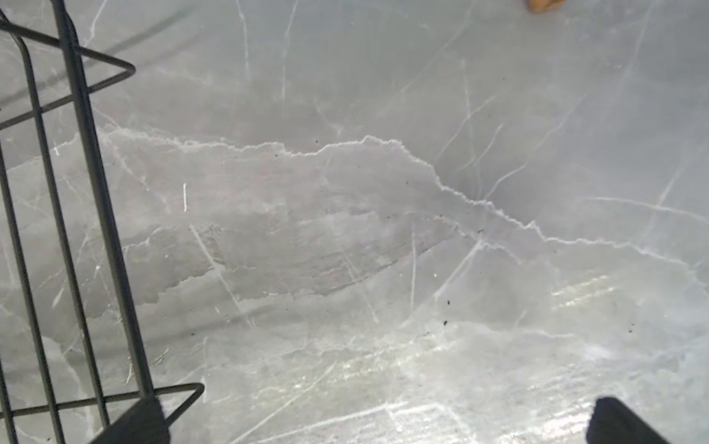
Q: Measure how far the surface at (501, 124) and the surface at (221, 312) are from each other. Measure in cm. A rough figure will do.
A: My estimate is 14 cm.
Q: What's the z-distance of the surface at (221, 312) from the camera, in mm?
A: 198 mm from the camera.
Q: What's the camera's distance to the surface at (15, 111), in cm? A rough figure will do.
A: The surface at (15, 111) sits about 21 cm away.
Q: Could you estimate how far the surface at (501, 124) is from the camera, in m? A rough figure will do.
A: 0.16 m or so.
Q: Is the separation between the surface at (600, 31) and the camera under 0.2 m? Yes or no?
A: yes
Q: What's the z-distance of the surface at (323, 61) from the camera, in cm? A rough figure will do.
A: Close to 17 cm.
